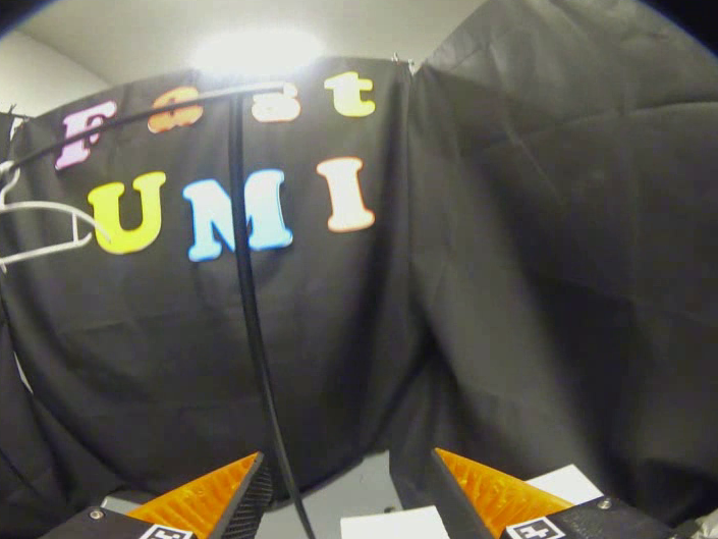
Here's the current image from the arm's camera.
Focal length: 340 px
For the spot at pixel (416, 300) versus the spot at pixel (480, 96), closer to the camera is the spot at pixel (480, 96).
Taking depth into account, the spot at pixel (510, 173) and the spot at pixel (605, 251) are 0.340 meters apart.
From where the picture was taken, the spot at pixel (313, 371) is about 1.041 meters away.
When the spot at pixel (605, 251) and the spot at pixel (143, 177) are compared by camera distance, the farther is the spot at pixel (143, 177).
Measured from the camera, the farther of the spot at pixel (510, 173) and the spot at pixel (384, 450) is the spot at pixel (384, 450).
